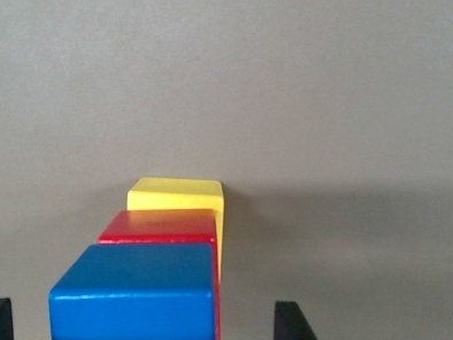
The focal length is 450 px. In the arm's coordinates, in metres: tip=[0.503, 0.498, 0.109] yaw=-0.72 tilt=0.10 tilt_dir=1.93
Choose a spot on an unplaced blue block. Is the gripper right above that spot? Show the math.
Unplaced blue block: pixel (132, 304)
Going straight down, the gripper lands at: (148, 312)
Gap right in the image ≈ 0.000 m
Gap up in the image ≈ 0.018 m
Image right, in the arm's axes = (cos(yaw), sin(yaw)) = (cos(-0.72), sin(-0.72)) = (0.752, -0.659)
Image up, in the arm's axes = (-sin(yaw), cos(yaw)) = (0.659, 0.752)
Move = gap right × image right + gap up × image up = 0.000 × (0.752, -0.659) + 0.018 × (0.659, 0.752) = (0.012, 0.014) m
Goal = tip + move = (0.503, 0.498) + (0.012, 0.014) = (0.515, 0.512) m
Length of the move = √(0.012² + 0.014²) = 0.018 m
Lined up (within 0.02 m)? 0.018 < 0.02, so yes
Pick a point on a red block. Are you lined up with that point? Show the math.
Red block: pixel (173, 224)
Going straight down, the gripper lands at: (148, 312)
Gap right in the image ≈ 0.007 m
Gap up in the image ≈ 0.026 m
Image right, in the arm's axes = (cos(yaw), sin(yaw)) = (cos(-0.72), sin(-0.72)) = (0.752, -0.659)
Image up, in the arm's axes = (-sin(yaw), cos(yaw)) = (0.659, 0.752)
Move = gap right × image right + gap up × image up = 0.007 × (0.752, -0.659) + 0.026 × (0.659, 0.752) = (0.022, 0.015) m
Goal = tip + move = (0.503, 0.498) + (0.022, 0.015) = (0.525, 0.513) m
Length of the move = √(0.022² + 0.015²) = 0.027 m
Lined up (within 0.02 m)? 0.027 ≥ 0.02, so no
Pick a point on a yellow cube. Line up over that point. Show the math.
Yellow cube: pixel (150, 194)
Going straight down, the gripper lands at: (148, 312)
Gap right in the image ≈ -0.008 m
Gap up in the image ≈ 0.034 m
Image right, in the arm's axes = (cos(yaw), sin(yaw)) = (cos(-0.72), sin(-0.72)) = (0.752, -0.659)
Image up, in the arm's axes = (-sin(yaw), cos(yaw)) = (0.659, 0.752)
Move = gap right × image right + gap up × image up = -0.008 × (0.752, -0.659) + 0.034 × (0.659, 0.752) = (0.016, 0.031) m
Goal = tip + move = (0.503, 0.498) + (0.016, 0.031) = (0.519, 0.529) m
Length of the move = √(0.016² + 0.031²) = 0.035 m
Lined up to begin with (within 0.02 m)? 0.035 ≥ 0.02, so no
